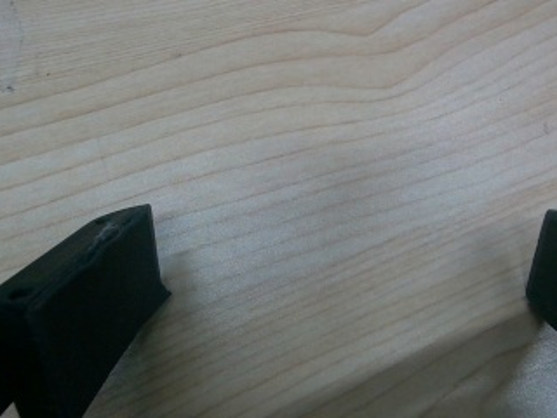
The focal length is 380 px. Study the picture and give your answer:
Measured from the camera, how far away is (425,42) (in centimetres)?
12.9

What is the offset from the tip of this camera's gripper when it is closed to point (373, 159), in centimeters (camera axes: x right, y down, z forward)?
(1.0, -2.1, 0.0)

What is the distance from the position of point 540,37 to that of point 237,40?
0.108 metres

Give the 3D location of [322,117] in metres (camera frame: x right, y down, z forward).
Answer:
(0.014, -0.029, 0.119)

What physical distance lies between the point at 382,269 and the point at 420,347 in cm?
2.1

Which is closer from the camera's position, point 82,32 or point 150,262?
point 150,262

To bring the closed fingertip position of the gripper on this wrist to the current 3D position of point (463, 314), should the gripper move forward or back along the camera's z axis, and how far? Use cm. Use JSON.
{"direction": "back", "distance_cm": 1.9}

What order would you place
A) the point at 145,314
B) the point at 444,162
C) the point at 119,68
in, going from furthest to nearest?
the point at 119,68
the point at 444,162
the point at 145,314

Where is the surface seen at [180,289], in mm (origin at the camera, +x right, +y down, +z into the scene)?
(-25, 21, 100)

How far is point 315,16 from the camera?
0.447 ft

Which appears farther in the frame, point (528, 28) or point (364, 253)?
point (528, 28)

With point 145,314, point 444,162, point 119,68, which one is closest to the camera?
point 145,314

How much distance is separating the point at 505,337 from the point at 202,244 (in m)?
0.081

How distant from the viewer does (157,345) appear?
0.095 metres

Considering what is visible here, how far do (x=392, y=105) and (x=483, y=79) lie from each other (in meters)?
0.033

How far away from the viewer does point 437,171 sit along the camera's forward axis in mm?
109

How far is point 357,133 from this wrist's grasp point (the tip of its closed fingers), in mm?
31

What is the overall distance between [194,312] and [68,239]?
1.44 inches

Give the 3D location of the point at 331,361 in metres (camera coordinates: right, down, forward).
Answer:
(0.013, 0.037, 0.090)

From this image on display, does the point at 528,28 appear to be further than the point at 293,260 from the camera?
Yes

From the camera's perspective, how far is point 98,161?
4.61 inches

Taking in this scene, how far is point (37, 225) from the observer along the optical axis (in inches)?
4.33

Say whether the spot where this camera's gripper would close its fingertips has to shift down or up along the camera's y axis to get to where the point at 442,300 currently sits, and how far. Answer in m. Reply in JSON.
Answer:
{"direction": "down", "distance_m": 0.017}

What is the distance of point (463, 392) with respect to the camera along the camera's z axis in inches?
3.34

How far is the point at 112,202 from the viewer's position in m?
0.111

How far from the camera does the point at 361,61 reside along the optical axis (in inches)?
5.00

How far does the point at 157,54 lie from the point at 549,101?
132mm
